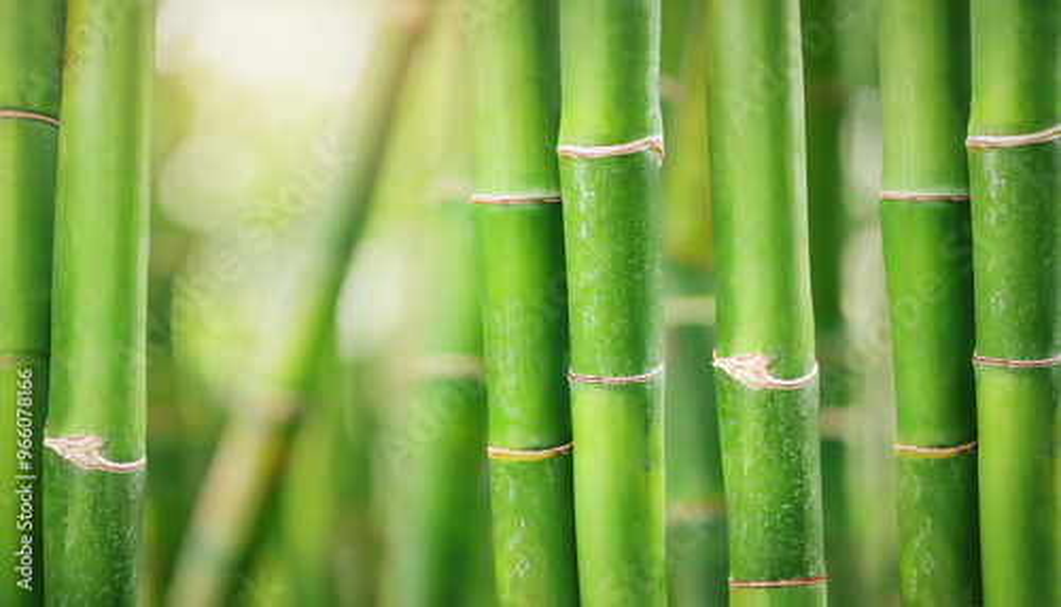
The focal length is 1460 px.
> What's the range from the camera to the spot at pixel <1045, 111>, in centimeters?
Approx. 83.6 centimeters
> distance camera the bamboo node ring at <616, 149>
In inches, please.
Approx. 32.6 inches
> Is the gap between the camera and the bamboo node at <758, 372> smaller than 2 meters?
Yes
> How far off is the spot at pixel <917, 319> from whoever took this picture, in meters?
Approx. 0.875 meters
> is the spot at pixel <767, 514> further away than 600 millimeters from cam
Yes
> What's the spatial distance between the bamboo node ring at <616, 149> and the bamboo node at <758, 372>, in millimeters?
Approx. 155 millimeters
